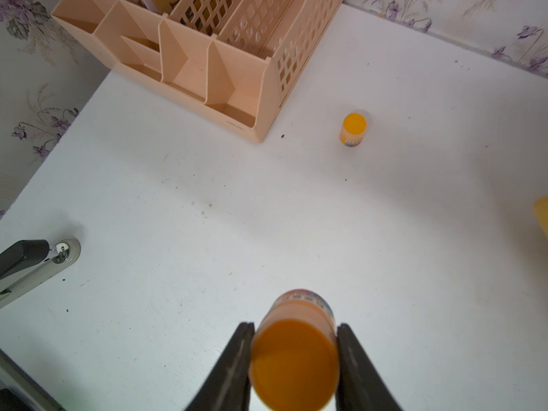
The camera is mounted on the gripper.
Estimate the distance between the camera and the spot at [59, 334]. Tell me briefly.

Around 34.0cm.

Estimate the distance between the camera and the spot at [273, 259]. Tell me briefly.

Around 31.6cm.

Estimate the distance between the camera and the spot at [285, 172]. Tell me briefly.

Around 34.1cm.

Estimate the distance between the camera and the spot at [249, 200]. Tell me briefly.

Around 33.9cm.

